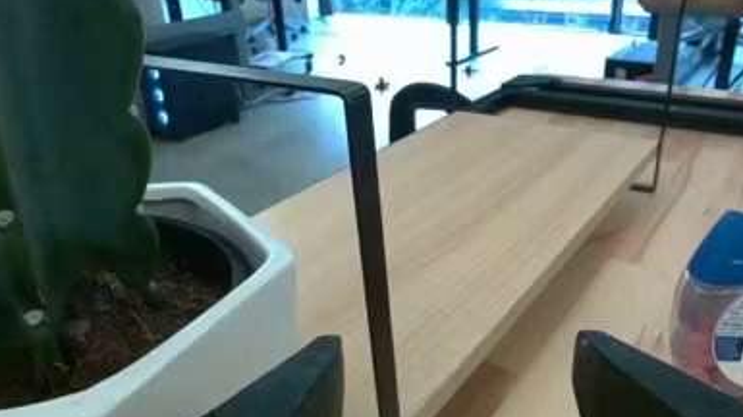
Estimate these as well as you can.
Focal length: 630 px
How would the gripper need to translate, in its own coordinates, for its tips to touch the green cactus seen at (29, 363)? left 10.3 centimeters; down 2.4 centimeters; forward 4.0 centimeters
